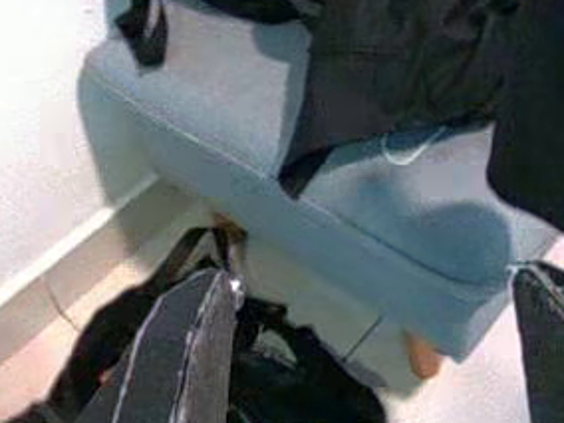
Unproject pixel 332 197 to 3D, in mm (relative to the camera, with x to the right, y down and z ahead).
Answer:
(50, -14, 777)

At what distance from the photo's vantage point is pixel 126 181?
3.707 ft

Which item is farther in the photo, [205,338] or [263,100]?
[263,100]

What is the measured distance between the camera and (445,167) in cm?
74.4

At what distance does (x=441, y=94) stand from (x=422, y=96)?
0.061 feet

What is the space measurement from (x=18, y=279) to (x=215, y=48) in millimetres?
390

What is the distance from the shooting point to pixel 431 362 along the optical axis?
0.996 metres

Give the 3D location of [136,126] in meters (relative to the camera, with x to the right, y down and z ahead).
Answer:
(-0.178, -0.105, 1.006)

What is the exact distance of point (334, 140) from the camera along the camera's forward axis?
72.8 cm

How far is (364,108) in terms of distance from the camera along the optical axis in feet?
2.405

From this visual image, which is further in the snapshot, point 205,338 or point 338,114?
point 338,114

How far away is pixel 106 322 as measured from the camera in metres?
0.963

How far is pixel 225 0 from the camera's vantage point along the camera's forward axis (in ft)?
2.974

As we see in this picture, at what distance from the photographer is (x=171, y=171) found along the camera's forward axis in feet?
3.414

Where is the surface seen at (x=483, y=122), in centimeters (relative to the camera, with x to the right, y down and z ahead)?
(19.5, -8.6, 76.6)

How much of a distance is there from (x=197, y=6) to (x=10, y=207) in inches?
12.85

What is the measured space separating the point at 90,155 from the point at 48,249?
0.131 metres

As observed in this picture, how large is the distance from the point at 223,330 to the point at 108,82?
90.1 cm

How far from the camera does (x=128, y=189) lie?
1.142 metres

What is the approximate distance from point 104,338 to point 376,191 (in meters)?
0.393
